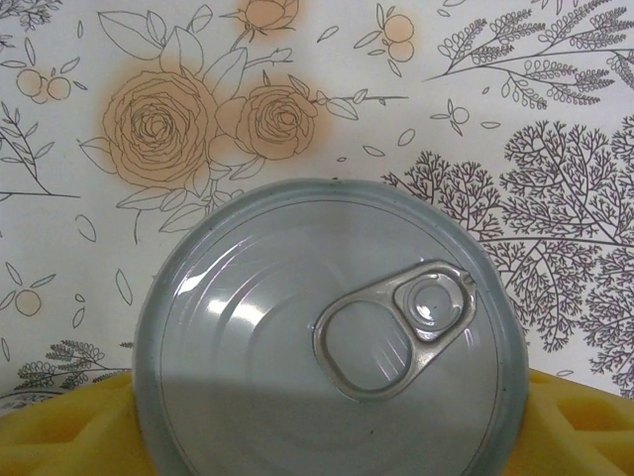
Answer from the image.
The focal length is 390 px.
distance camera the can lid at column 332, row 337
Use inches. No need to be exact.
Answer: Looks like 3 in.
Where along the depth axis is point column 424, row 130, counting from the camera in inches? No need to be exact.
Answer: Around 5 in.
distance from camera to point column 174, row 308 in inches? No need to be exact.
Answer: Depth: 3 in.
distance from camera to point column 507, row 201 in inches? No need to be exact.
Answer: It's 5 in away.
